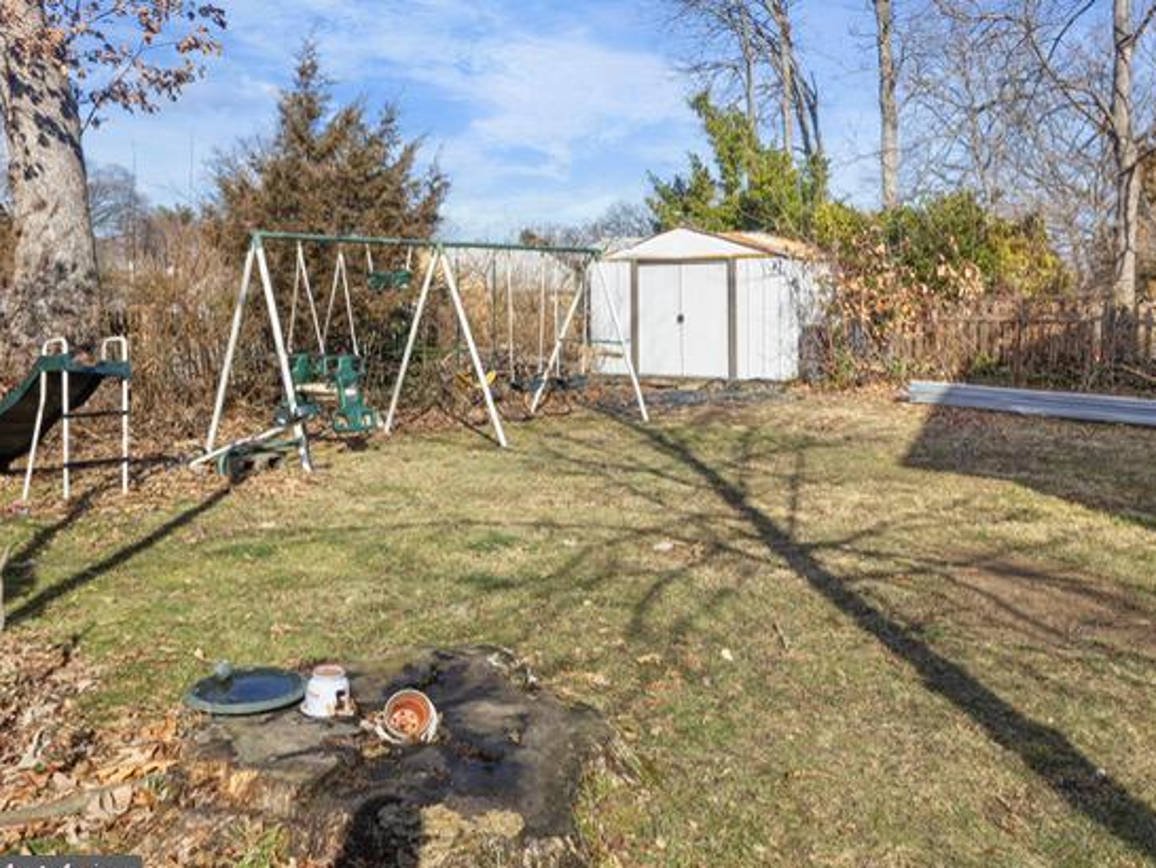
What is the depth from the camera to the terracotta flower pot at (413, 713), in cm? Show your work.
Opposite edges: (380, 716), (439, 716)
True span across the line of sight ≈ 19.3 cm
Apparent span = 439 − 380 = 59 px
Focal length ≈ 1040 px
Depth = focal length × true span / apparent span = 1040 × 19.3 / 59 = 340.2 cm
